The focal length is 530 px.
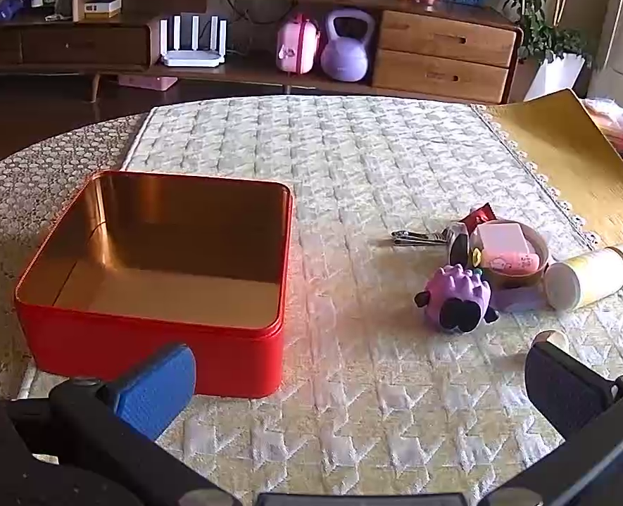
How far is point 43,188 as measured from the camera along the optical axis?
1.756 feet

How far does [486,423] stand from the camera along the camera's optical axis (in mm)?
329

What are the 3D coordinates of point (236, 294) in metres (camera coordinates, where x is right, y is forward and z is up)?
(-0.060, 0.425, -0.034)

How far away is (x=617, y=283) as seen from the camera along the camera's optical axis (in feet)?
1.390

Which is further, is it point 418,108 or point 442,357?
point 418,108

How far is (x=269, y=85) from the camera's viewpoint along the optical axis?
2044mm

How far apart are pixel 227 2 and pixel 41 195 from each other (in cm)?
172.2

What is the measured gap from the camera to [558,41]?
5.506 feet

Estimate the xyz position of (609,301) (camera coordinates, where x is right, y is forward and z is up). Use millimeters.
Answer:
(281, 444, -50)

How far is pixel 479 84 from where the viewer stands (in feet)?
5.874

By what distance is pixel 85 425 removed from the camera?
0.262ft

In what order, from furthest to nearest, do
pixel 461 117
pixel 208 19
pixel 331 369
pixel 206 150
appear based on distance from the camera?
1. pixel 208 19
2. pixel 461 117
3. pixel 206 150
4. pixel 331 369

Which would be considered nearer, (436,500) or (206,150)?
(436,500)

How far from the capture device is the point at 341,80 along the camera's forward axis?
1.839 m

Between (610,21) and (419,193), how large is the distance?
1.697m

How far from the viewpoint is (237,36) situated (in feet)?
6.661

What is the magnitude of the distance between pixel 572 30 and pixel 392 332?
185.3 cm

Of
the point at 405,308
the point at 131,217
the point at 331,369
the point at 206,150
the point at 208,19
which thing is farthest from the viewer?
the point at 208,19

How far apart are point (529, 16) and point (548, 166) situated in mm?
1341

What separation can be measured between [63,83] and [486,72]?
175.0 cm

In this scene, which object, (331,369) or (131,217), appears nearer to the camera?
(331,369)

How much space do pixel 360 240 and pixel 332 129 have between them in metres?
0.259

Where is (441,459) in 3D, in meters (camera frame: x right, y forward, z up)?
(0.079, 0.307, -0.131)
